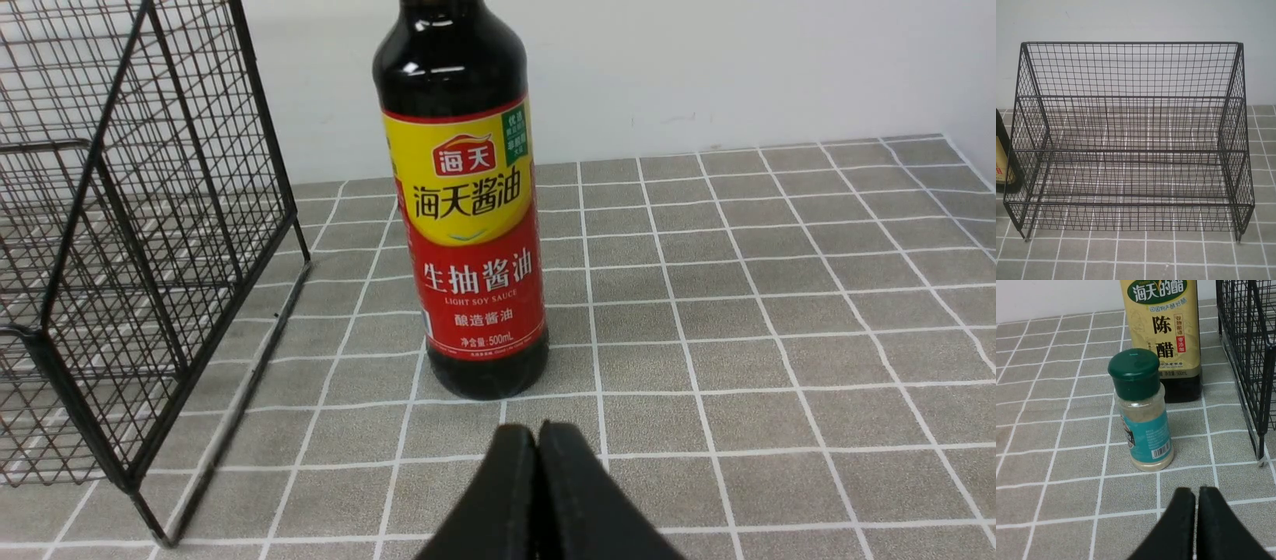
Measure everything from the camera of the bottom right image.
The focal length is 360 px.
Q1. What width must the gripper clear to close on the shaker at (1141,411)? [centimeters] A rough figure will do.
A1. 3 cm

